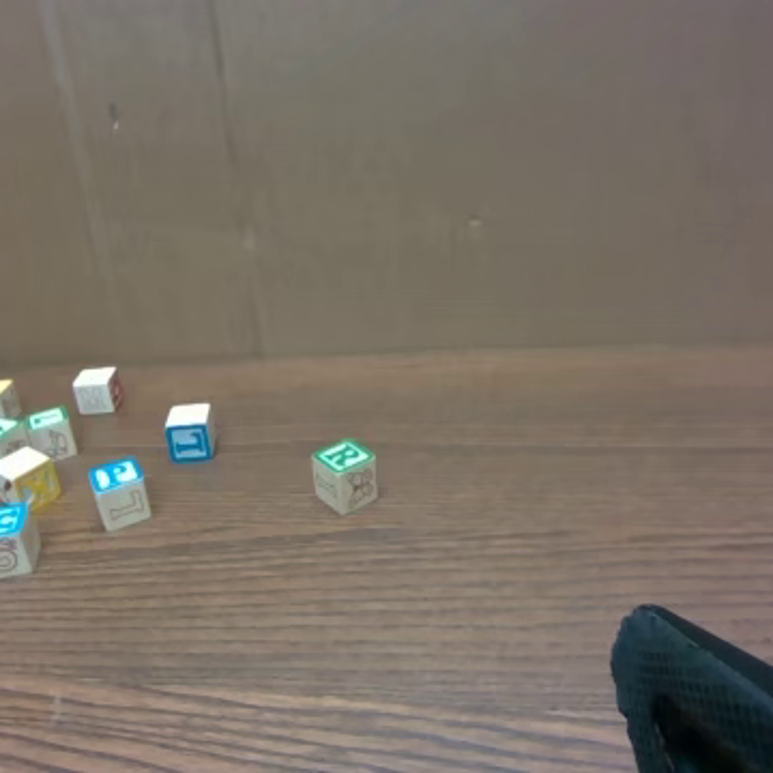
Question: How much more forward travel do the fingers need to be level with the green-faced cube at <344, 462>?
1) 11 centimeters 2) 48 centimeters 3) 17 centimeters 4) 29 centimeters
Answer: 4

Question: sideways move needed to align with the blue-faced cube at <5, 540>?
1) left 16 centimeters 2) right 16 centimeters
Answer: 1

Question: Does the end effector have to travel left to line up with the green-faced cube at <344, 462>?
1) No 2) Yes
Answer: 1

Question: tcp to the blue-faced cube at <5, 540> along the approach axis, how far
1) 8 centimeters 2) 25 centimeters 3) 5 centimeters 4) 14 centimeters
Answer: 2

